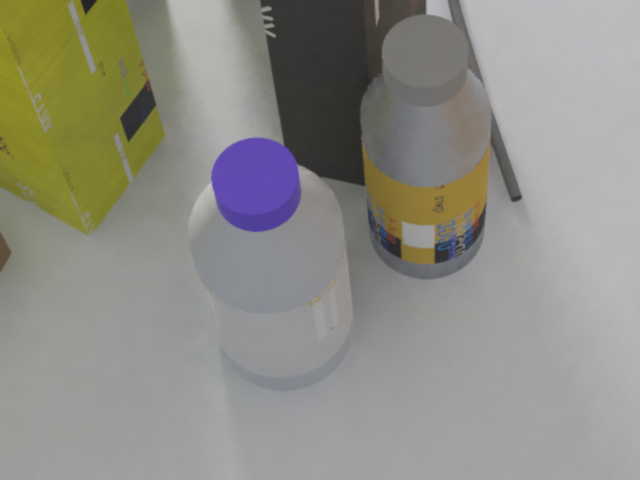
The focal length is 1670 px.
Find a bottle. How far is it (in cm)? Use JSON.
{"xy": [426, 150], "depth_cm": 60.3}
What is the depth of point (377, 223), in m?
0.671
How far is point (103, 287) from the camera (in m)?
0.702
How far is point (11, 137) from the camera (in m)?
0.660
